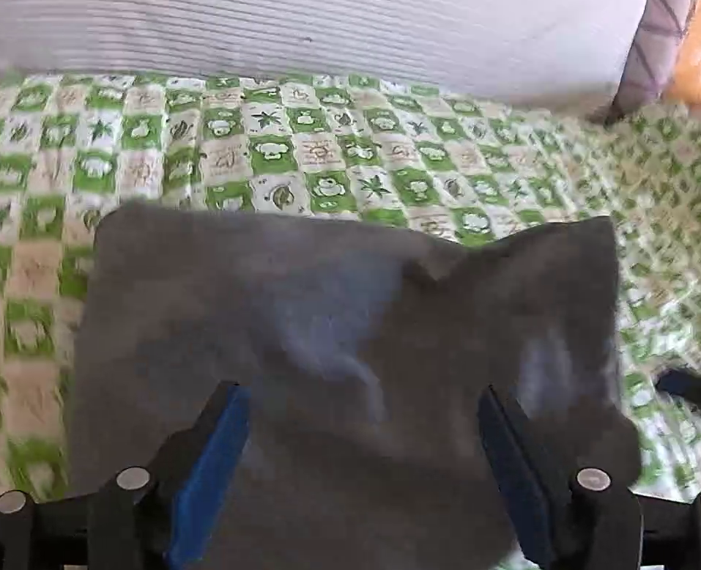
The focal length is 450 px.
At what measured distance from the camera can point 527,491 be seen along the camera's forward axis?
0.075 meters

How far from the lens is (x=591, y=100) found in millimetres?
617

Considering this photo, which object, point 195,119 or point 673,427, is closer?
point 673,427

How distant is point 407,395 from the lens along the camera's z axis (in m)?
0.229

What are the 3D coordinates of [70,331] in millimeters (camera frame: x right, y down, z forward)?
(-170, 29, 236)

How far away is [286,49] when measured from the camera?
1.490ft

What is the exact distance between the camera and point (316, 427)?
0.211 meters

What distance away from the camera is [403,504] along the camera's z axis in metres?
0.199

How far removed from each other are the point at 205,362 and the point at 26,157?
0.789ft

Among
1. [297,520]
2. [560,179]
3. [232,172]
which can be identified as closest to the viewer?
[297,520]

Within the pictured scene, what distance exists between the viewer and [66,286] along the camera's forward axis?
249 mm

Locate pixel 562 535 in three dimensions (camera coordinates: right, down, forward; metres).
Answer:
(0.035, 0.043, 0.062)

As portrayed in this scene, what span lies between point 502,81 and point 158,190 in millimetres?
480

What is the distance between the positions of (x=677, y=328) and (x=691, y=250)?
168mm

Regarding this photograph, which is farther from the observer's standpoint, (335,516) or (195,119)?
(195,119)

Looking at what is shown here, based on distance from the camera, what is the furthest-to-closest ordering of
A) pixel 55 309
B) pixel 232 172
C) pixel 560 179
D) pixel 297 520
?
pixel 560 179
pixel 232 172
pixel 55 309
pixel 297 520

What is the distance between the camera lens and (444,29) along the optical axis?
19.15 inches

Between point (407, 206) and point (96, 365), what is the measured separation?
25.1 cm

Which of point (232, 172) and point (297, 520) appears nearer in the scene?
point (297, 520)

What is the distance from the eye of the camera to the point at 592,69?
1.911 feet

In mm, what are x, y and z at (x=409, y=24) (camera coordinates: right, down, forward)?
(69, -309, 471)

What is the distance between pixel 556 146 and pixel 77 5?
571 millimetres

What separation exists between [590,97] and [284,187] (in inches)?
22.34
